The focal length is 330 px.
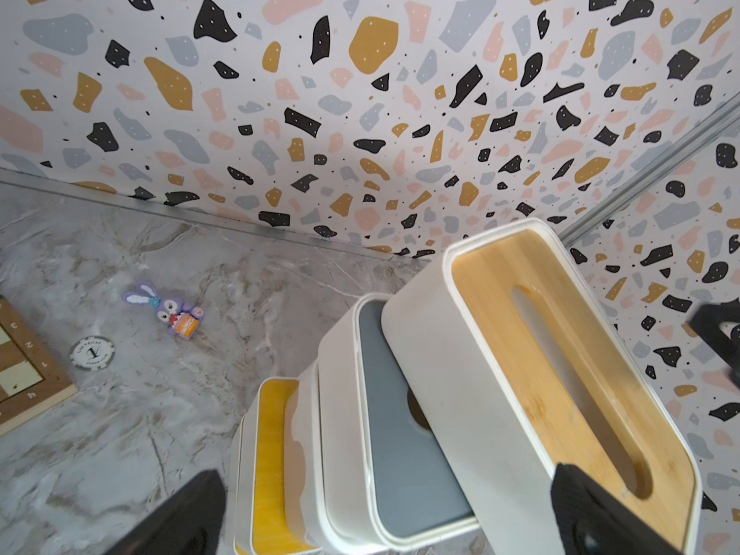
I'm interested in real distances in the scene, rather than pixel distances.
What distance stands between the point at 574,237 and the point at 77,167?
93.7 cm

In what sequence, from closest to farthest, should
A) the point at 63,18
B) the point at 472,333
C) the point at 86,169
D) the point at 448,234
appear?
1. the point at 472,333
2. the point at 63,18
3. the point at 86,169
4. the point at 448,234

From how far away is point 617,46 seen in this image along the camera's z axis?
1.518 ft

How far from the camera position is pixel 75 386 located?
0.392 meters

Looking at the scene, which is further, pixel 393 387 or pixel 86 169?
pixel 86 169

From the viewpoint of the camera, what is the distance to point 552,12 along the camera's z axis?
0.419 m

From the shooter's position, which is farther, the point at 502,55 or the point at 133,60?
the point at 502,55

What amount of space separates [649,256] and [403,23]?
0.632 metres

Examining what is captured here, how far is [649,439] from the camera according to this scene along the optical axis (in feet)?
0.558

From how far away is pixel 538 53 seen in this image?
1.501 feet

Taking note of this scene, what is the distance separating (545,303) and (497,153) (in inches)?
18.65

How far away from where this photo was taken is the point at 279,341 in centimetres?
52.5

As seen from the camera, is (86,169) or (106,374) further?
(86,169)

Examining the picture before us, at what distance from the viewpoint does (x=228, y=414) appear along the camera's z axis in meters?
0.443

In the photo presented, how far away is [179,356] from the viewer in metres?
0.455

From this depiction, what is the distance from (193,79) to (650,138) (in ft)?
2.486

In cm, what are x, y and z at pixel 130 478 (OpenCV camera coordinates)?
(-26.1, 20.7, 37.0)

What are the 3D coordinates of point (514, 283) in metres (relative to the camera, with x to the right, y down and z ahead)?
(0.082, 0.004, 0.181)

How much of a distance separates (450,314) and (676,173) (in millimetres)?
765

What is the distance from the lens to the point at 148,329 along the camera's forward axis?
45.8 centimetres

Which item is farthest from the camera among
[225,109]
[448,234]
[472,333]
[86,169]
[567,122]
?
[448,234]

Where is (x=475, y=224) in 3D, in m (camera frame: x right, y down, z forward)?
(0.238, -0.108, 0.732)

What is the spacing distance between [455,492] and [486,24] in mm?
486
